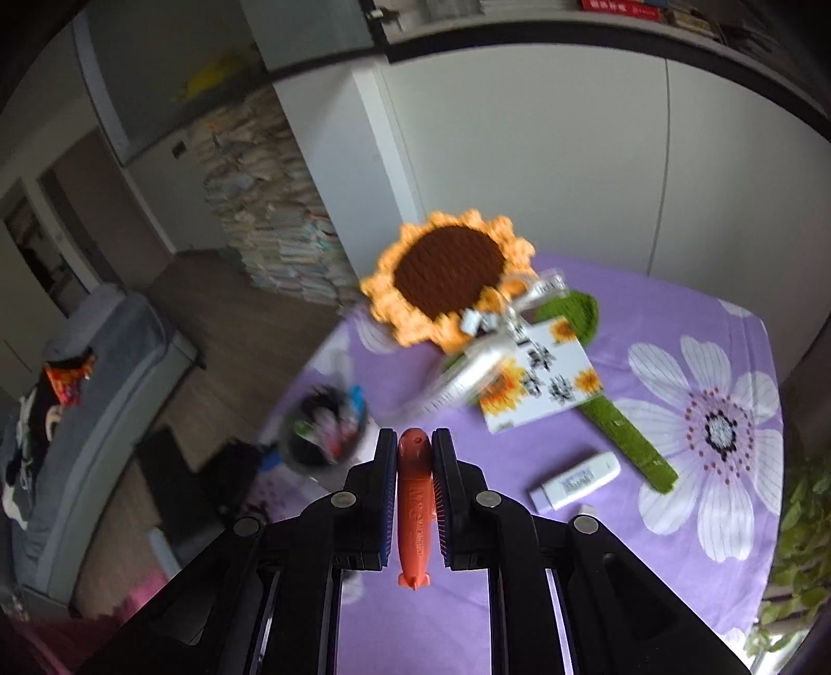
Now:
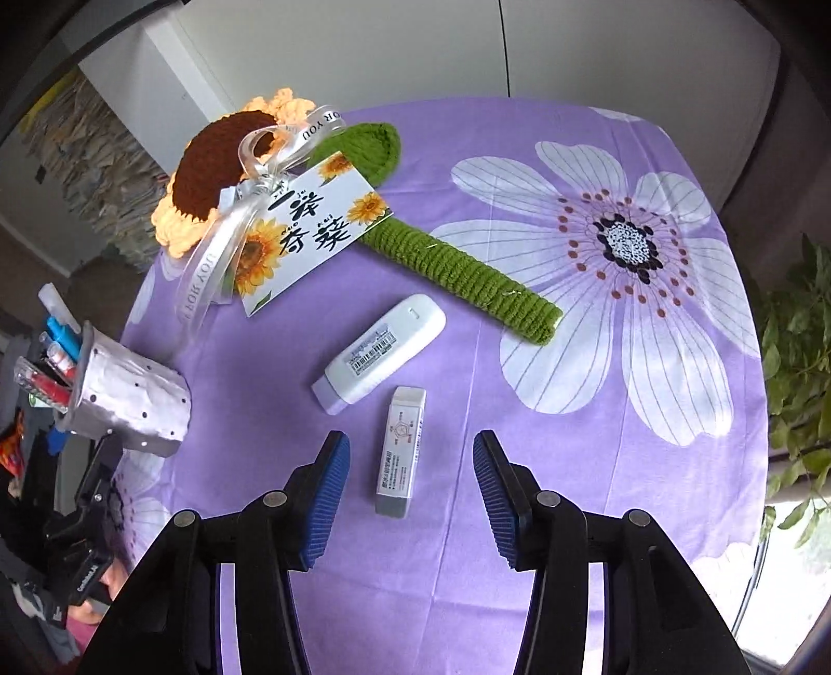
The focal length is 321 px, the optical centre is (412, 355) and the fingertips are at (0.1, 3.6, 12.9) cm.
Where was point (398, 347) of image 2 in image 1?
[592, 482]
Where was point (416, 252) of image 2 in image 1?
[614, 424]
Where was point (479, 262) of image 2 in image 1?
[645, 439]
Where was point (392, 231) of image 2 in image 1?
[602, 406]
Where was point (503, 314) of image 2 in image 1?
[648, 472]
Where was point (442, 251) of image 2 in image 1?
[628, 428]
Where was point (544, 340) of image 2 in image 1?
[665, 492]
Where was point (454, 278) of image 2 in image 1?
[631, 447]
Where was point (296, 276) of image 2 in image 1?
[533, 415]
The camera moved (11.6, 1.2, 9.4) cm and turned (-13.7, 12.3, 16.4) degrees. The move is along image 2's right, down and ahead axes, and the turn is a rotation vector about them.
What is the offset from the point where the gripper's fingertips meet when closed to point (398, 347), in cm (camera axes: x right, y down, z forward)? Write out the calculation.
In image 1: (592, 482)
Lens distortion: too large to triangulate
Depth by eye ~ 15.5 cm
Right of the camera = (x - centre x) * depth / focal length = (398 - 412) * 15.5 / 321 = -0.7 cm
Down from the camera = (y - centre y) * depth / focal length = (347 - 355) * 15.5 / 321 = -0.4 cm
From the fingertips = (right, down, depth) - fingertips = (-0.7, -0.4, 15.5) - (0.1, 3.6, 12.9) = (-0.8, -4.0, 2.6) cm
Between the fingers? no
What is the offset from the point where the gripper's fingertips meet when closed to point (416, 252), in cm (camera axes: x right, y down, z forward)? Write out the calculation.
In image 1: (614, 424)
Lens distortion: too large to triangulate
Depth by eye ~ 16.6 cm
Right of the camera ~ 0.2 cm
Down from the camera ~ -5.5 cm
From the fingertips = (right, down, depth) - fingertips = (0.2, -5.5, 16.6) - (0.1, 3.6, 12.9) = (0.1, -9.1, 3.7) cm
Between the fingers? no
